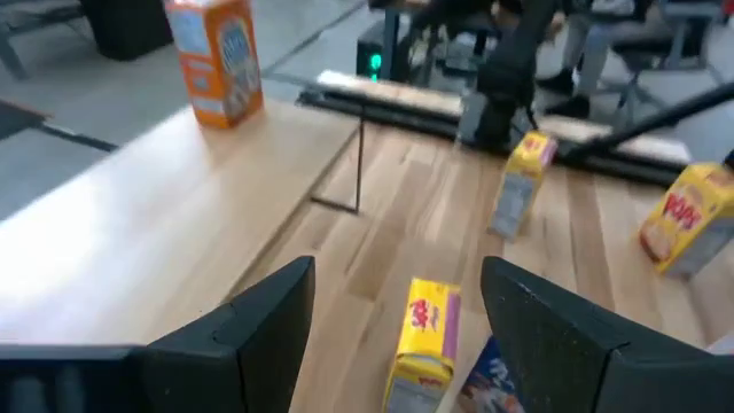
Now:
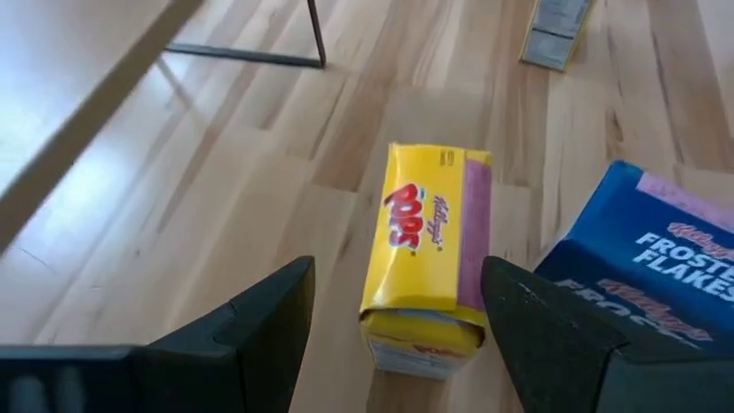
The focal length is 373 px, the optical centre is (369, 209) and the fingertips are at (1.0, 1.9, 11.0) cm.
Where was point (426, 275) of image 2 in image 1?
[428, 341]
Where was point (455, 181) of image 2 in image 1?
[444, 301]
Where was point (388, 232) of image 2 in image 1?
[411, 320]
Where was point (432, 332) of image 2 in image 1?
[429, 368]
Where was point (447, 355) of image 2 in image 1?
[434, 384]
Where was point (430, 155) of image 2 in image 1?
[432, 286]
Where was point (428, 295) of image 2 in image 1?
[429, 349]
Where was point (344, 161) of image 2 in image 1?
[367, 279]
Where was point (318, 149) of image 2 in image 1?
[350, 269]
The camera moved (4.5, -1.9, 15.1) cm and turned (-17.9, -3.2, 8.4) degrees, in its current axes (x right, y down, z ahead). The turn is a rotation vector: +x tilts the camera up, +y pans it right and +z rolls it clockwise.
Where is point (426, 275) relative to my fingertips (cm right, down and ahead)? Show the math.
Match in image 1: (428, 341)
Lens distortion: small
With the camera's turn undone = (428, 341) rotated by (17.9, 3.2, -8.4) degrees = (455, 210)
Disparity in y = 210 - 275 = -65 px
Pixels from centre = 210 - 209 = 1 px
Depth = (focal length · move down - pixels from centre · move ahead) / disparity = (373 · (-1.9) - 1 · 15.1) / (-65) = (-708.7 - 15.1) / (-65) = -723.8 / (-65) = 11.1 cm
Right of the camera = (x - centre x) · depth / focal length = (426 - 369) · 11.1 / 373 = 1.7 cm
Down from the camera = (y - centre y) · depth / focal length = (275 - 209) · 11.1 / 373 = 2.0 cm
From the fingertips = (right, down, depth) - fingertips = (1.7, 2.0, 11.1) - (1.0, 1.9, 11.0) = (0.7, 0.1, 0.1) cm
Would the fingertips close on that exact spot? yes
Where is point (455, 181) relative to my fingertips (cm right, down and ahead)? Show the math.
Match in image 1: (444, 301)
Lens distortion: small, but the point shifts too little to triangulate reliably
Depth by eye ≈ 13.0 cm
Right of the camera = (x - centre x) · depth / focal length = (455 - 369) · 13.0 / 373 = 3.0 cm
Down from the camera = (y - centre y) · depth / focal length = (181 - 209) · 13.0 / 373 = -1.0 cm
From the fingertips = (right, down, depth) - fingertips = (3.0, -1.0, 13.0) - (1.0, 1.9, 11.0) = (2.0, -2.9, 2.0) cm
Would the fingertips close on that exact spot? no
